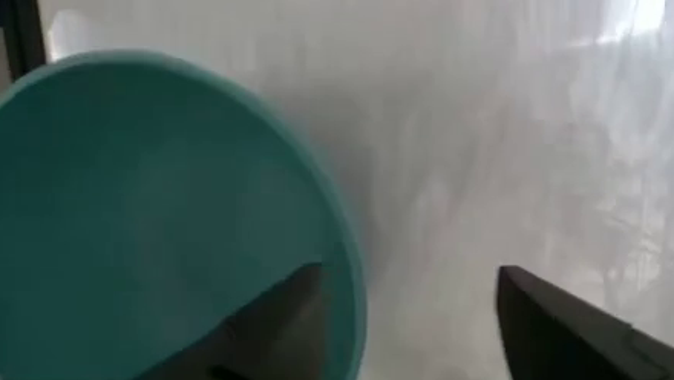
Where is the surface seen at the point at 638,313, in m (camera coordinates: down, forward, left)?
(0.046, 0.180, -0.114)

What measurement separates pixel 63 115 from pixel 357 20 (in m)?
0.104

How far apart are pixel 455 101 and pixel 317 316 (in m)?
0.117

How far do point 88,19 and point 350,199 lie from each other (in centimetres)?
13.3

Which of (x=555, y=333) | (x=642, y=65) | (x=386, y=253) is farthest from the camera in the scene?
(x=386, y=253)

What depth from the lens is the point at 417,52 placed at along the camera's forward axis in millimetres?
183

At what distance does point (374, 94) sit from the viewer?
19.0 centimetres

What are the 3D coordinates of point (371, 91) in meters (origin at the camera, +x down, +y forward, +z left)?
(-0.037, 0.190, -0.013)

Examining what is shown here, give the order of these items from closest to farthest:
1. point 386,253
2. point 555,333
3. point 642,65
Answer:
point 555,333 < point 642,65 < point 386,253

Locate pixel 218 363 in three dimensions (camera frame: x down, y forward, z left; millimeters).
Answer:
(22, 64, 15)

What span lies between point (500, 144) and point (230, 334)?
138 millimetres

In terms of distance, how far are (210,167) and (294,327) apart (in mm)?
135

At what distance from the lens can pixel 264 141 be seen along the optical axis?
0.196 meters

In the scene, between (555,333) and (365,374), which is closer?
(555,333)

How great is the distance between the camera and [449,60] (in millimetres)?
180

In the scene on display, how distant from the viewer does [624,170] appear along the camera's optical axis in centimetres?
17.2

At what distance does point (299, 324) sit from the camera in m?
0.079

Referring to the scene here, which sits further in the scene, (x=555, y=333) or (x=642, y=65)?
(x=642, y=65)

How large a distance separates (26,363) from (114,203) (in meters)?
0.059

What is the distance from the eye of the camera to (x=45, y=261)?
6.75 inches

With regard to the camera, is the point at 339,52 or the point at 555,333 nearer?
the point at 555,333

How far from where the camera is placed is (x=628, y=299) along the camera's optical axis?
0.181m

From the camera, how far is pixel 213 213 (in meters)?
0.208
